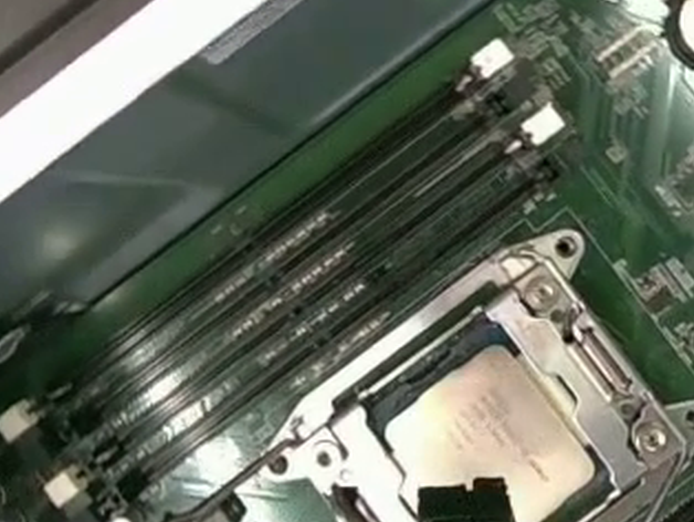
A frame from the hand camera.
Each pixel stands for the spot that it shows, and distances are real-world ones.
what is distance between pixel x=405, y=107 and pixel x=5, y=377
The distance is about 12.7 cm.

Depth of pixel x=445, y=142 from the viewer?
Pixel x=445, y=142 sits about 22.5 cm away.

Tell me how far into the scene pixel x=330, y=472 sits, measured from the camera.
That's 23.1 cm.

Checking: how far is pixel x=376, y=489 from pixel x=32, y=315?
I get 9.4 cm.

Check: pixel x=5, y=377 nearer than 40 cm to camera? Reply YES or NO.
YES

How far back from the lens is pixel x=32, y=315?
I'd say 21.5 cm.

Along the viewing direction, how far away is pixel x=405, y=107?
Depth: 22.6 cm.

